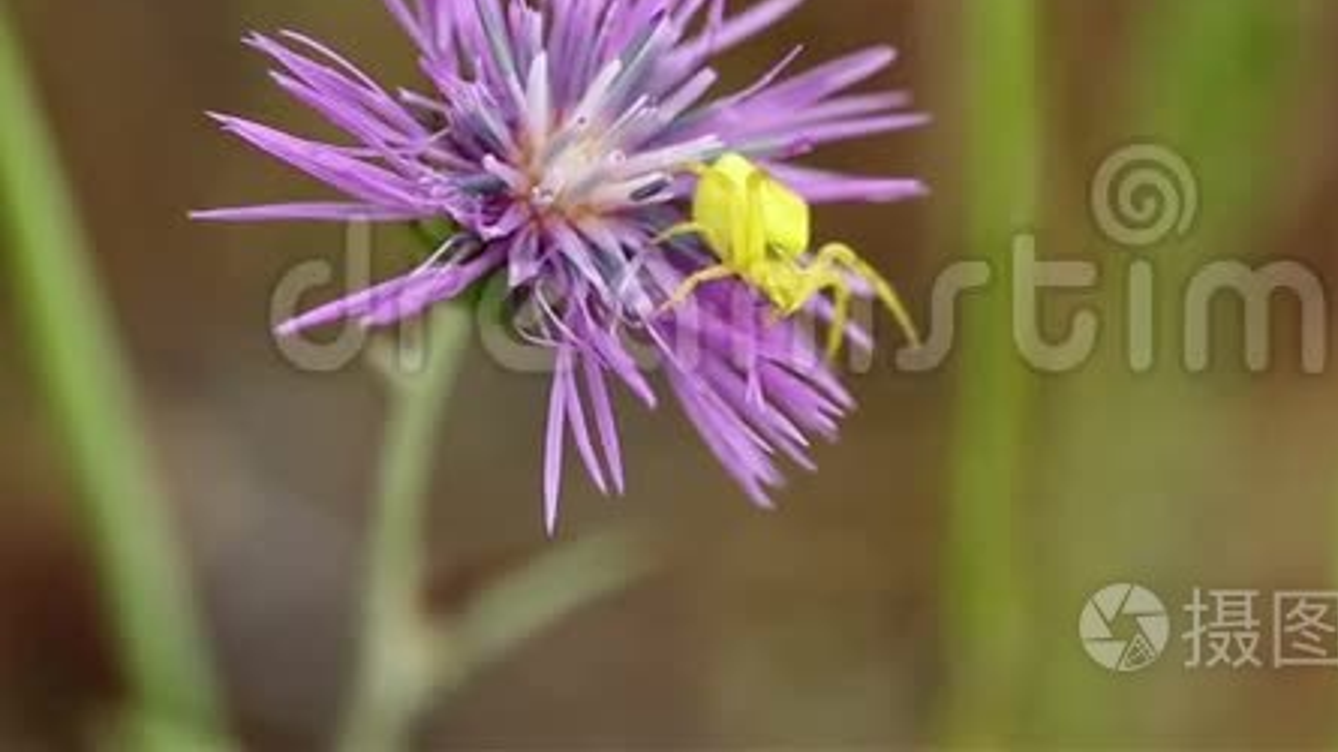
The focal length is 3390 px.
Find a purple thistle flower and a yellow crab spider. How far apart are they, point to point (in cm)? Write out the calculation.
Purple thistle flower: at (587, 154), depth: about 13.8 cm
Yellow crab spider: at (774, 245), depth: about 13.1 cm
Offset across the image: about 0.9 cm
Depth offset = 13.8 - 13.1 = 0.7 cm
Total distance = sqrt(offset across the image^2 + depth offset^2) = sqrt(0.9^2 + 0.7^2) = 1.1 cm
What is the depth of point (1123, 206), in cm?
20.4
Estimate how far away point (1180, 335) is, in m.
0.20
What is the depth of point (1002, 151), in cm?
16.1
